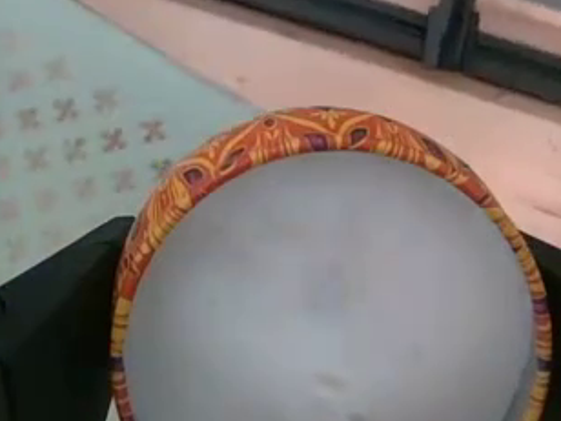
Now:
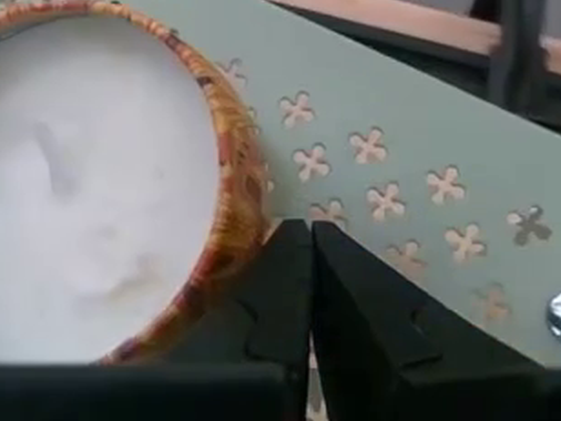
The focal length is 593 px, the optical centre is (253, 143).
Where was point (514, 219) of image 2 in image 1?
hidden
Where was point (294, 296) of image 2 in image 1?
on the gripper
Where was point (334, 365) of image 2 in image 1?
on the gripper
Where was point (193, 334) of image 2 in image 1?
on the gripper
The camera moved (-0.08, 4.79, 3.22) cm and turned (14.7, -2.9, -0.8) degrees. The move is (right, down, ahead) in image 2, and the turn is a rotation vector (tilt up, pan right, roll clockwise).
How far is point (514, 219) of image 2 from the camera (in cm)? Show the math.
In image 1: hidden, so can't triangulate
Depth ≈ 10.5 cm
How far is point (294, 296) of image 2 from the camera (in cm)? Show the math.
In image 1: it moves with the camera, so can't triangulate
Depth ≈ 7.5 cm
